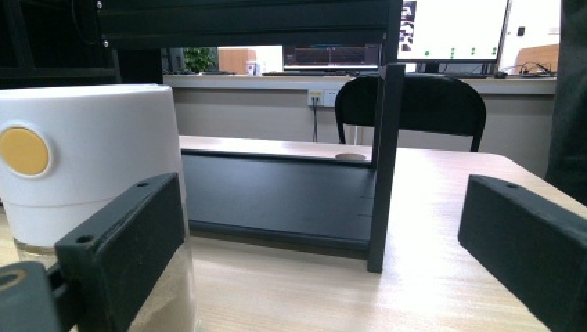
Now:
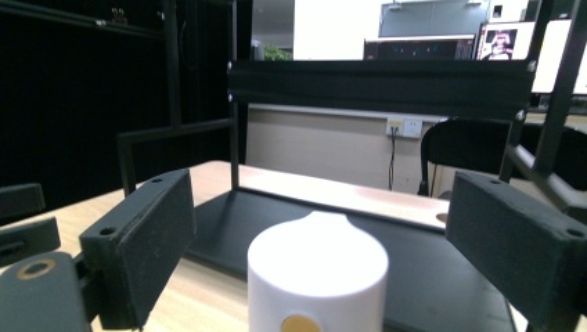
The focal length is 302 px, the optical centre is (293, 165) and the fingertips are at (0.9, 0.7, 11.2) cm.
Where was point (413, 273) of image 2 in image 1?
[303, 194]
